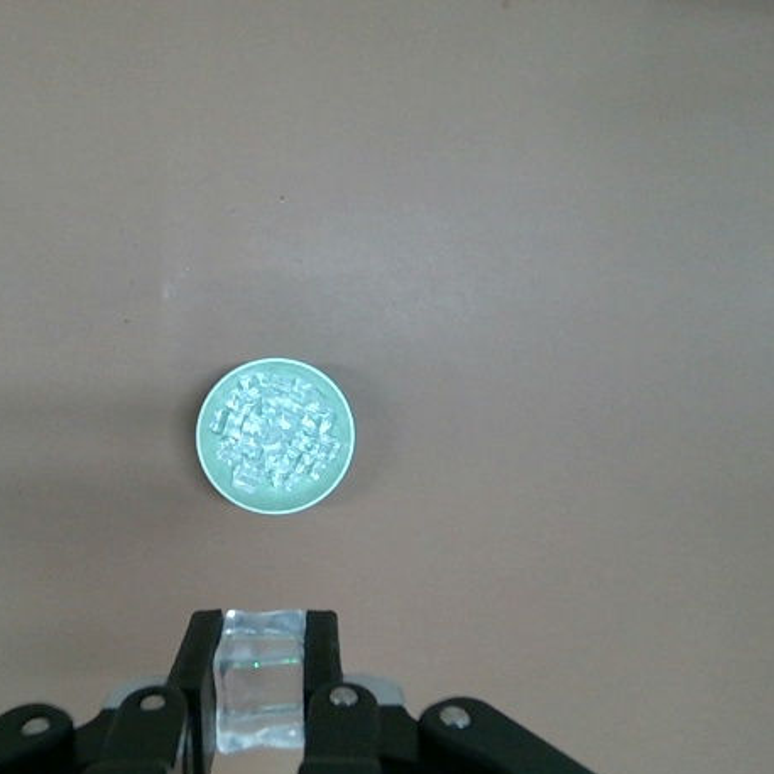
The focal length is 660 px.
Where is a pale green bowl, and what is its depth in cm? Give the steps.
Pixel: (208, 443)
Endpoints: (196, 436), (355, 436)
Span in pixels = 355 - 196 = 159 px
Real span: about 13.8 cm
Distance = focal length * real span / span in pixels = 660 * 13.8 / 159 = 57.3 cm
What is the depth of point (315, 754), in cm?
9.4
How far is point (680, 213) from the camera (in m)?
0.608
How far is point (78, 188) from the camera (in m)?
0.572
